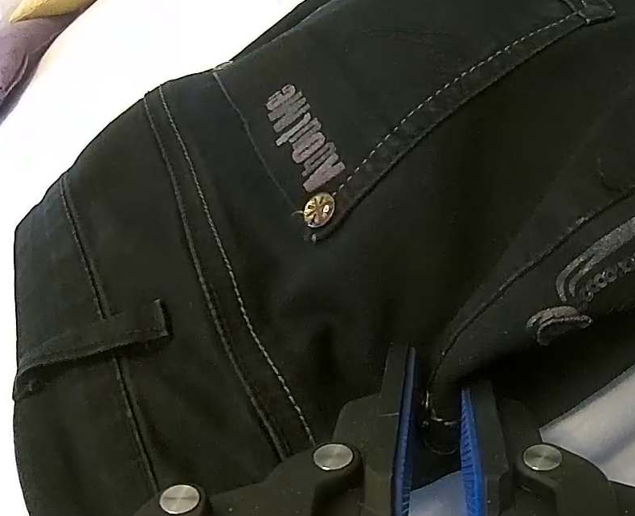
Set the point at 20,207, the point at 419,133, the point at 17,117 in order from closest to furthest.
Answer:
1. the point at 419,133
2. the point at 20,207
3. the point at 17,117

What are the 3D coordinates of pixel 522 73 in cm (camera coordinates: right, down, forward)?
(6.0, -5.6, 13.2)

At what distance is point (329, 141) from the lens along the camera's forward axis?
0.509 feet

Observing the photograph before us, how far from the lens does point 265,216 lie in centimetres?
15.7

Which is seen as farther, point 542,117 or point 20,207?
point 20,207

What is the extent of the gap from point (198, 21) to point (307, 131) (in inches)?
15.11

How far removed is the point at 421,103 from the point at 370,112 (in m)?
0.017

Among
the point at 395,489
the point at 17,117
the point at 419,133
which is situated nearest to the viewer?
the point at 395,489

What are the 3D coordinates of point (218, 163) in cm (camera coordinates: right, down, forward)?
(-3.7, -3.4, 17.7)

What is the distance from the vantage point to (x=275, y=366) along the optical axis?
14.2 centimetres

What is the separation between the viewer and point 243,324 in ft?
0.485

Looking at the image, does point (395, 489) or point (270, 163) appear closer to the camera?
point (395, 489)

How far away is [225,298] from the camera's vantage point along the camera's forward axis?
15.2 centimetres

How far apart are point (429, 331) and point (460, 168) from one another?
0.045 metres

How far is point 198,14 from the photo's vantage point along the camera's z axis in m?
0.481

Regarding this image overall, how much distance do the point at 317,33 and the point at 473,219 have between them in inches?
4.12

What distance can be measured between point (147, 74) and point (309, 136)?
0.357m

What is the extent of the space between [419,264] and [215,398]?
0.076 m

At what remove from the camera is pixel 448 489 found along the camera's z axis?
0.117 m

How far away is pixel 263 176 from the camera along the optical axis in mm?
165

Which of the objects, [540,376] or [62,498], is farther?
[62,498]

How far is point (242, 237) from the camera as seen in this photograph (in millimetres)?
157

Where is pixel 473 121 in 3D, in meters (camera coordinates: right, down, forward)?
(0.044, -0.039, 0.133)
